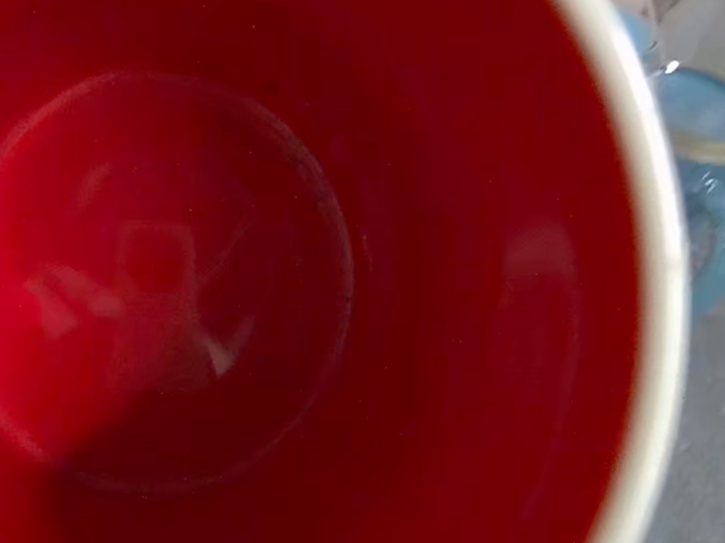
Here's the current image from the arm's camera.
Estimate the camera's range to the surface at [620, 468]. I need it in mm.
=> 63 mm.
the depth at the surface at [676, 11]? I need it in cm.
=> 75.2 cm.
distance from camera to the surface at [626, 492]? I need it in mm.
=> 63 mm.
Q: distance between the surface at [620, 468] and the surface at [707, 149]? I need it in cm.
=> 41.6 cm.
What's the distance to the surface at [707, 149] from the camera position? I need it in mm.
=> 442 mm.
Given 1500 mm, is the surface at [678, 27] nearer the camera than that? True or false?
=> True.
